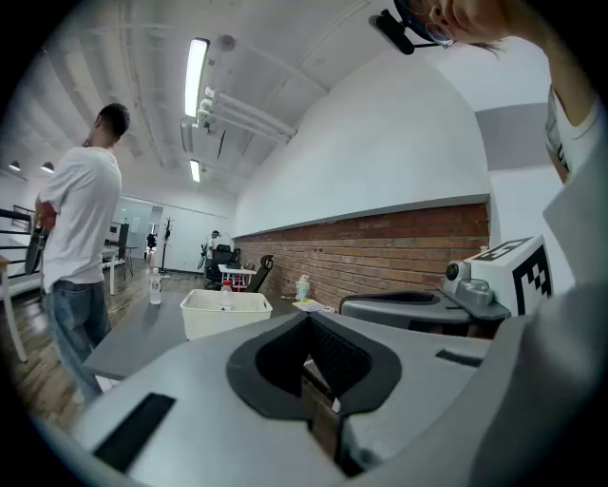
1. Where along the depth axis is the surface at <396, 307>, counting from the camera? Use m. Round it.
Approximately 0.1 metres
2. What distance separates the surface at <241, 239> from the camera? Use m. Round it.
Approximately 3.8 metres
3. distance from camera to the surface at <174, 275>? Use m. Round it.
Approximately 3.4 metres
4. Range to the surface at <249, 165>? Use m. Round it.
Approximately 3.2 metres
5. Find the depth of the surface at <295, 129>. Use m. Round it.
Approximately 1.7 metres
